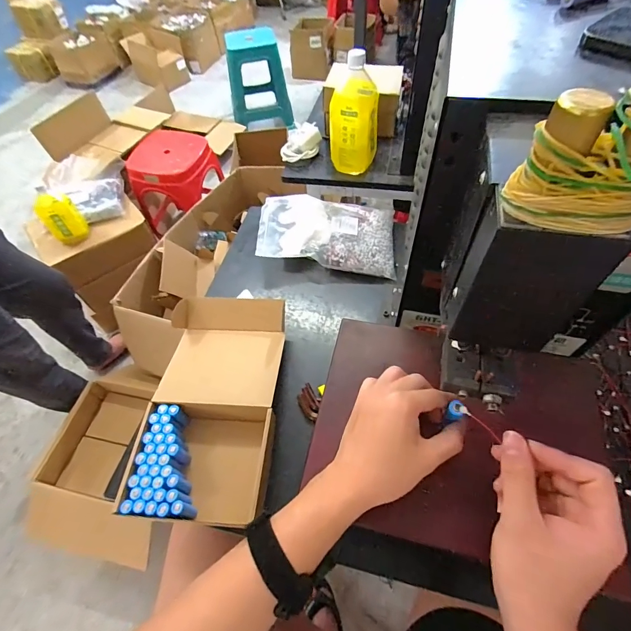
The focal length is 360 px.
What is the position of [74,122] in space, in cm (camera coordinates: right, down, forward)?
(-104.8, -84.0, 156.5)

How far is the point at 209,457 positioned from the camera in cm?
47.6

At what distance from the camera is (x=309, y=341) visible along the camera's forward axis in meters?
0.58

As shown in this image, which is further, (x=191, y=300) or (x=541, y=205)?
(x=191, y=300)

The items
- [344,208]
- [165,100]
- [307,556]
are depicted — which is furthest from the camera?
[165,100]

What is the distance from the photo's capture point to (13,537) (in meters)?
1.06

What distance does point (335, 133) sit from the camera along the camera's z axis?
69.6 centimetres

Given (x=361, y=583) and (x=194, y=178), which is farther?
(x=194, y=178)

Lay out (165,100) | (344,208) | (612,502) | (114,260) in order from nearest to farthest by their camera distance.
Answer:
1. (612,502)
2. (344,208)
3. (114,260)
4. (165,100)

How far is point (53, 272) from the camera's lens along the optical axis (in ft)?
3.46

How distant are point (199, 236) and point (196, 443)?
88.4 centimetres

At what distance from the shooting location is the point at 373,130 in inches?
28.34

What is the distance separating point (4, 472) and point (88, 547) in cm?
41.5

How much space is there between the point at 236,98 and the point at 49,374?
6.363 ft

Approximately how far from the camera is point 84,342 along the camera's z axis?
1.23m

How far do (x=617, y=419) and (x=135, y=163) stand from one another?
1.63 meters

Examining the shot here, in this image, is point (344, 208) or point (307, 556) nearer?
point (307, 556)

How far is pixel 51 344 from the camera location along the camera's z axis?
4.458 ft

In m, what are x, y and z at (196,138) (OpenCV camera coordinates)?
(-0.498, -0.744, 1.509)

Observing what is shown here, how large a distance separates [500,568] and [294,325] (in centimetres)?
41.7

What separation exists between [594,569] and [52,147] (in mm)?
2031

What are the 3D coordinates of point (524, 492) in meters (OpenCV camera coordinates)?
(0.152, 0.129, 0.262)

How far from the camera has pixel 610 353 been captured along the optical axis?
537 millimetres
